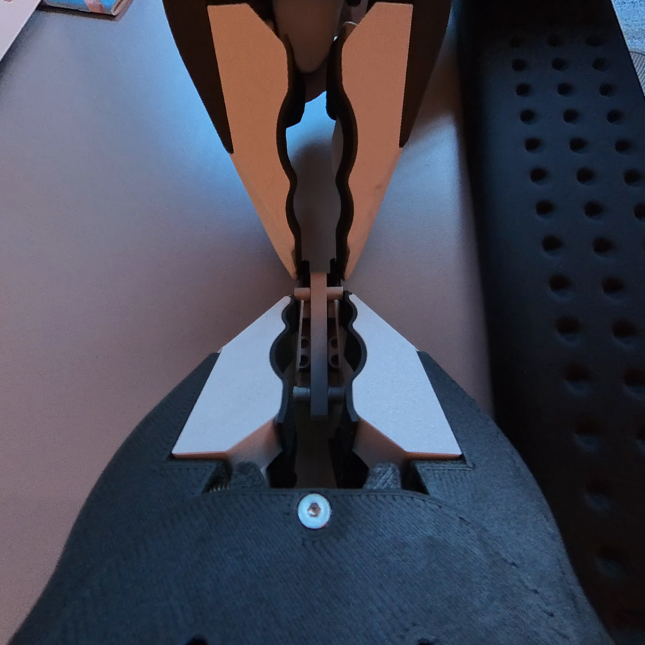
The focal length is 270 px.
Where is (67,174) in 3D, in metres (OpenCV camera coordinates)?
(-0.178, -0.103, 0.189)

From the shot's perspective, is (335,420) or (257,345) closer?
(257,345)

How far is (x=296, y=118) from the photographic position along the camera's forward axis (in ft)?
0.521

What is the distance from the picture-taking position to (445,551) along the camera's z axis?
0.045 m

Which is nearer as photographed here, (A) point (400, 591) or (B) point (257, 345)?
(A) point (400, 591)

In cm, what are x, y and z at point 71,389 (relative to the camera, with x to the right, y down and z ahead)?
(-13.7, 3.6, 14.7)

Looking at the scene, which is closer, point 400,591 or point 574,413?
point 400,591

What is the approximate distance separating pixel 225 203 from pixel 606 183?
0.216 metres

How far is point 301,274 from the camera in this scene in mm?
143

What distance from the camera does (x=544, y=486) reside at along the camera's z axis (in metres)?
0.109

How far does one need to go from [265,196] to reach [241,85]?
3.6 centimetres

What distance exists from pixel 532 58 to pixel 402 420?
24.4 cm

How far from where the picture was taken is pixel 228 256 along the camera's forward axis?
0.546ft

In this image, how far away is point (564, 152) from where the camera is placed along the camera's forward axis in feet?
0.493

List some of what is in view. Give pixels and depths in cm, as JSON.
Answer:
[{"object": "pale table", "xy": [104, 244], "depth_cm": 17.2}, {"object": "blue book", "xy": [87, 5], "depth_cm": 23.2}]

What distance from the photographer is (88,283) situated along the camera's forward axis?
165 millimetres

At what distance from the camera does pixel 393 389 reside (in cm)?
8.0

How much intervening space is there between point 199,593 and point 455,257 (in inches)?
6.79
